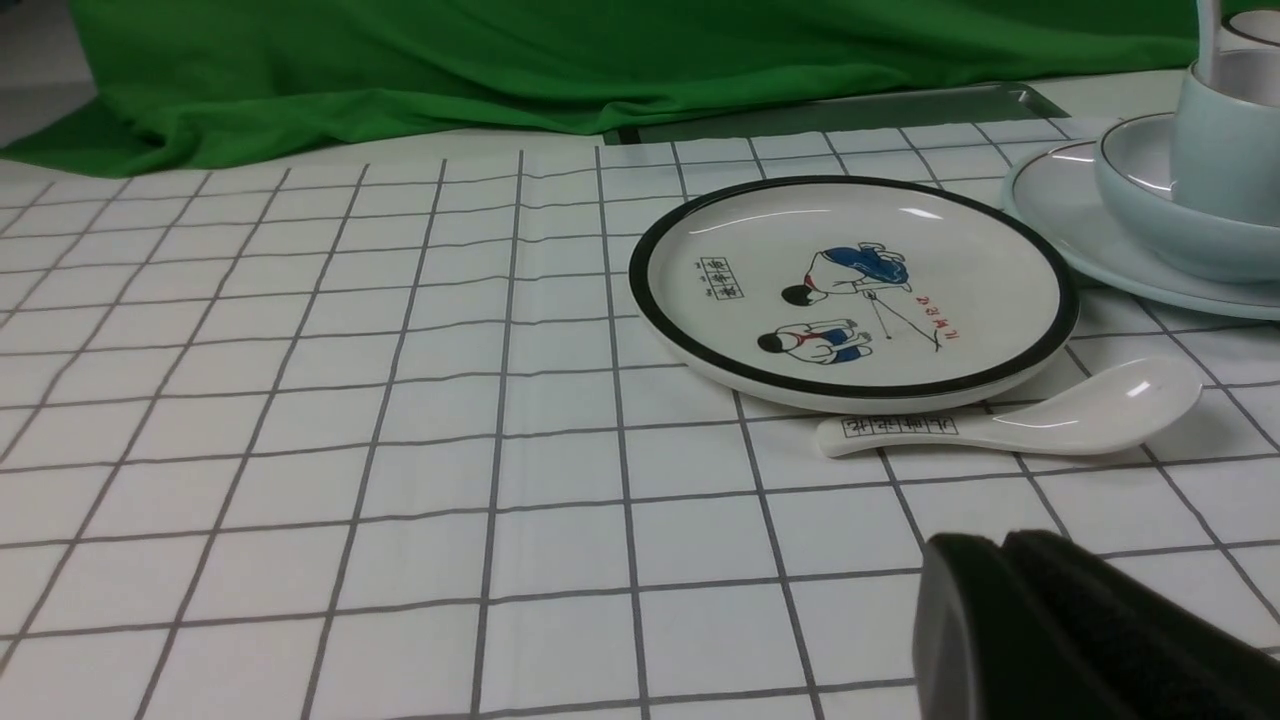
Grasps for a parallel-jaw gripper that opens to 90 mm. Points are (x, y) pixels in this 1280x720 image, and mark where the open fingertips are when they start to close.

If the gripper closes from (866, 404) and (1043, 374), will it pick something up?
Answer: No

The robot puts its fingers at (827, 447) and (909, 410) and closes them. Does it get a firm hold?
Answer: No

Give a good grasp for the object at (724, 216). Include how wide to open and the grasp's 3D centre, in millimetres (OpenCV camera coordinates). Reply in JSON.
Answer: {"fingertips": [[858, 314], [996, 433]], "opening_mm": 90, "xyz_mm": [114, -1, 371]}

